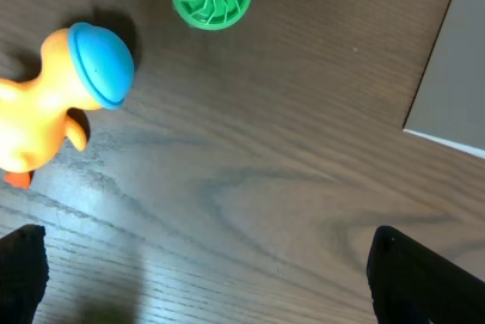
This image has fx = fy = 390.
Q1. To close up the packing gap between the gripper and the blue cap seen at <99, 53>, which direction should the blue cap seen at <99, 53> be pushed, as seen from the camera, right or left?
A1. right

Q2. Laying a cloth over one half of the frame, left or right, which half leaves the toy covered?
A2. left

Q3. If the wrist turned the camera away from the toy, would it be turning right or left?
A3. right

